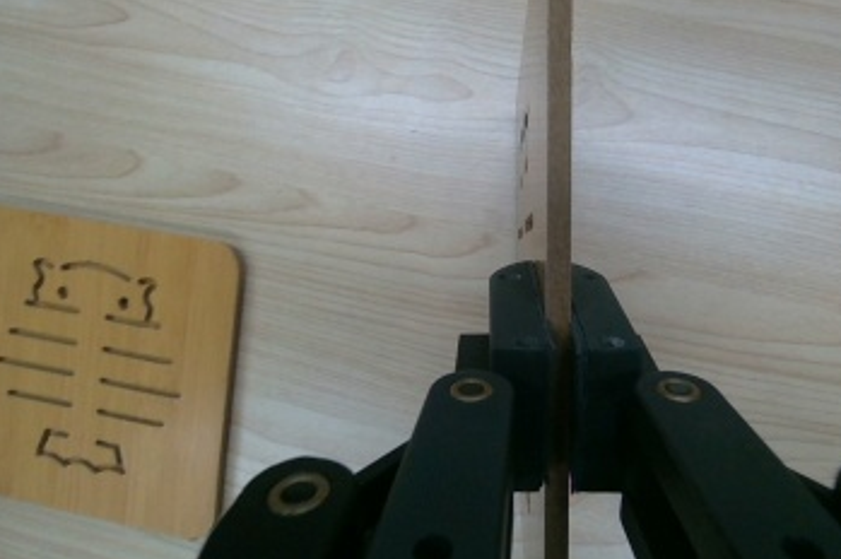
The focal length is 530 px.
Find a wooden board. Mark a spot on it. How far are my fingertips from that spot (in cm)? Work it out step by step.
Where the fingertips would meet: at (541, 304), depth ≈ 11.2 cm
Wooden board: at (116, 295), depth ≈ 23.7 cm
Forward = object depth - fingertip depth = 23.7 - 11.2 = 12.5 cm
Right of the fingertips ≈ -18.4 cm
Down from the fingertips ≈ 0.3 cm
Distance = sqrt(forward^2 + right^2 + down^2) = sqrt(12.5^2 + (-18.4)^2 + 0.3^2) = 22.2 cm
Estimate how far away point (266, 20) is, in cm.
22.9
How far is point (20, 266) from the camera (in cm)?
24.2
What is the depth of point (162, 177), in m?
0.239
